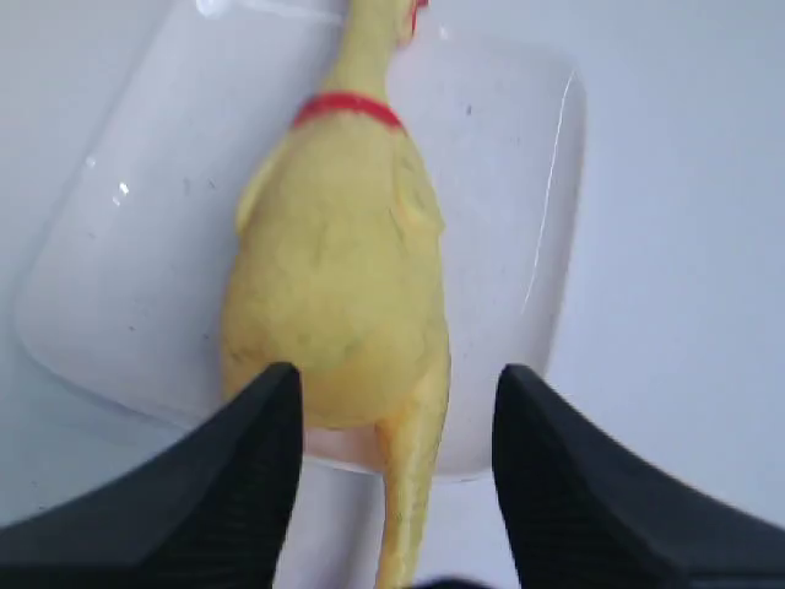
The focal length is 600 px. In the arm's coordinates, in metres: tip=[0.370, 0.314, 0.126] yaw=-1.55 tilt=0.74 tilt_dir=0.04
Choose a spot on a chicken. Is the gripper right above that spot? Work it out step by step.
Chicken: at (336, 293)
Going straight down, the gripper lands at: (394, 466)
Gap right in the image ≈ -0.018 m
Gap up in the image ≈ 0.046 m
Image right, in the arm's axes = (cos(yaw), sin(yaw)) = (cos(-1.55), sin(-1.55)) = (0.021, -1.000)
Image up, in the arm's axes = (-sin(yaw), cos(yaw)) = (1.000, 0.021)
Move = gap right × image right + gap up × image up = -0.018 × (0.021, -1.000) + 0.046 × (1.000, 0.021) = (0.046, 0.019) m
Target = tip + move = (0.370, 0.314) + (0.046, 0.019) = (0.416, 0.333) m
Length of the move = √(0.046² + 0.019²) = 0.050 m
Lined up (within 0.02 m)? 0.050 ≥ 0.02, so no
